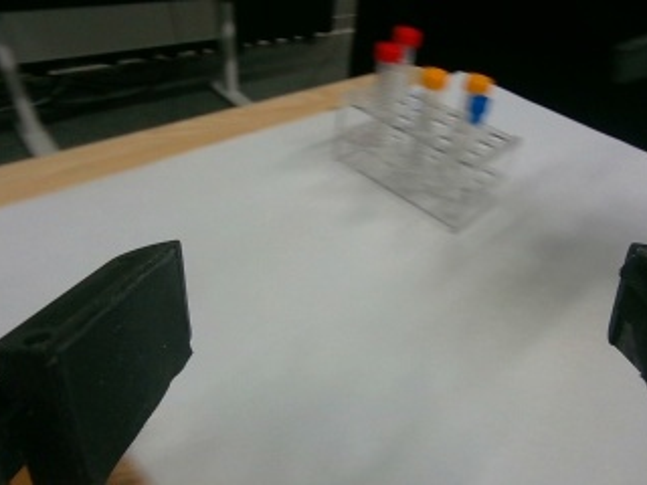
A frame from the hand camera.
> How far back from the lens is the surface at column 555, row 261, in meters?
0.370 m
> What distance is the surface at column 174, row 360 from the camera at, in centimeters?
8.7 cm
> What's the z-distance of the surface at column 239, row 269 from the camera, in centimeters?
33.7 cm
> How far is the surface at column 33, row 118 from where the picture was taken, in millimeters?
1523 mm
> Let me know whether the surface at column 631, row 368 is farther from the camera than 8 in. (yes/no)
yes
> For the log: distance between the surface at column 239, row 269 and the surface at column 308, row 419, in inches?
5.1 in
